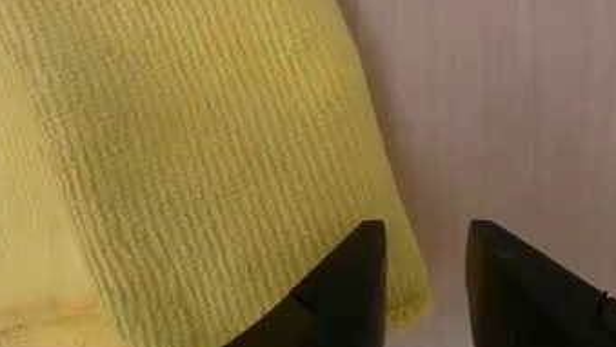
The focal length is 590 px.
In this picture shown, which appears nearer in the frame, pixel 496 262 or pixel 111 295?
pixel 496 262

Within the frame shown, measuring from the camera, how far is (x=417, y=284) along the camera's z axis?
0.113 m

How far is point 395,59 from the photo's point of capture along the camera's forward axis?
12.8 centimetres

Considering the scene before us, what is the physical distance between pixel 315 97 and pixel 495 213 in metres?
0.047

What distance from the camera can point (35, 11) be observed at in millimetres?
109

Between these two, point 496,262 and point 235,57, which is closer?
point 496,262

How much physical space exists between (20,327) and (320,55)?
9.2 centimetres

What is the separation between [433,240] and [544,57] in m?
0.046

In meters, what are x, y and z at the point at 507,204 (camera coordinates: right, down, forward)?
(0.043, 0.007, 0.124)

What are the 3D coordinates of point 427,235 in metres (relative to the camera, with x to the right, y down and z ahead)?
(0.027, 0.014, 0.130)

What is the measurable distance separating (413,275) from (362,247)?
26mm

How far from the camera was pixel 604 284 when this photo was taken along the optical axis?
11.9 cm

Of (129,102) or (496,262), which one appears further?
(129,102)

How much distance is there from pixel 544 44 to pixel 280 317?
8.3cm

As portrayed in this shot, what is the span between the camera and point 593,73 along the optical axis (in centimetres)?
11.5

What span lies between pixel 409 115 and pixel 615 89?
0.141ft

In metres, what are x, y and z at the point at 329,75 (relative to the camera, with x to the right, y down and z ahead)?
(0.004, -0.019, 0.114)

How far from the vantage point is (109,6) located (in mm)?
110

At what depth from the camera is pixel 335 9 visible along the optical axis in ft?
0.392

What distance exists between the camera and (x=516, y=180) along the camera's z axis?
0.122 m

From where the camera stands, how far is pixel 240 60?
0.112 meters
